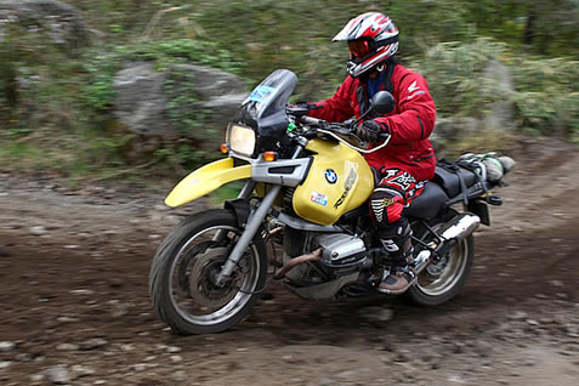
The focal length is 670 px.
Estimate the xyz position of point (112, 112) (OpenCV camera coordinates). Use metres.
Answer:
(-1.93, -0.88, 7.22)

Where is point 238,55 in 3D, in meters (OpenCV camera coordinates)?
(-0.63, -1.70, 8.19)

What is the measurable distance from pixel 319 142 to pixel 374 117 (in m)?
0.41

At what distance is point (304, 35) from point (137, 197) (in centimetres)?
329

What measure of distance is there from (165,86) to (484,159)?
3.41m

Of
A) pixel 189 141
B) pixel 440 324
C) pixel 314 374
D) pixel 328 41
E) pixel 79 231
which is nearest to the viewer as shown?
pixel 314 374

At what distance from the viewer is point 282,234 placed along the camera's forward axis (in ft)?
14.8

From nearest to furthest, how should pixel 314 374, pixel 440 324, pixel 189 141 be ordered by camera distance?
pixel 314 374 → pixel 440 324 → pixel 189 141

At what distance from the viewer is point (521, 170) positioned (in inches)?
328

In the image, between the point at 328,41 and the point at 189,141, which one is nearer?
the point at 189,141

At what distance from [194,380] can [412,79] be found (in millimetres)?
2351

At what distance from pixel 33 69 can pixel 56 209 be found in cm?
217

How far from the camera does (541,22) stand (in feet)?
38.5

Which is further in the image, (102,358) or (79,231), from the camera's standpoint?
(79,231)

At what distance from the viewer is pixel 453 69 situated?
908 cm

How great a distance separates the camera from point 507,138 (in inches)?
347

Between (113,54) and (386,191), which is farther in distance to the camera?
(113,54)

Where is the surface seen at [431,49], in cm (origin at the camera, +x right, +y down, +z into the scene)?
(201, -204, 941)

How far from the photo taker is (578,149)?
8853mm

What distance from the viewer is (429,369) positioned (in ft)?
13.3

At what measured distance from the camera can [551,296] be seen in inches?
206

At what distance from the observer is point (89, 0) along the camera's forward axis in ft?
28.6

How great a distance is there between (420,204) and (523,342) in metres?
1.14
